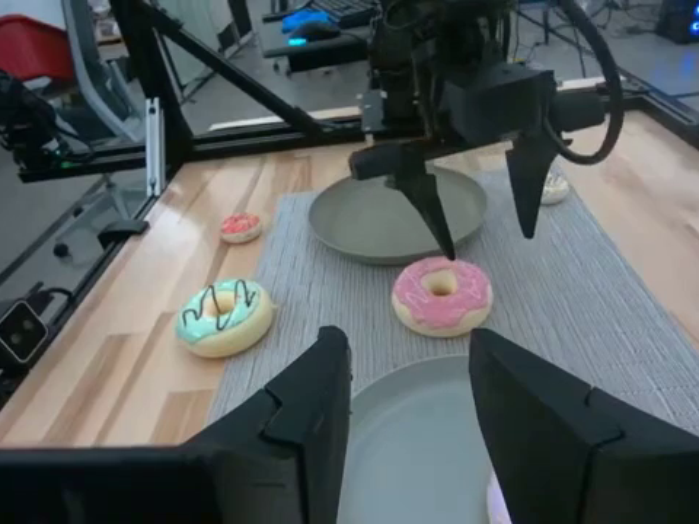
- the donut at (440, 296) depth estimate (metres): 0.386
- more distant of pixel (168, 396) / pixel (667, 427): pixel (168, 396)
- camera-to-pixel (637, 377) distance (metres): 0.322
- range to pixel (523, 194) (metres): 0.366
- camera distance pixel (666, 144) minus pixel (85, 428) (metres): 0.240
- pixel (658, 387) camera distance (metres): 0.313
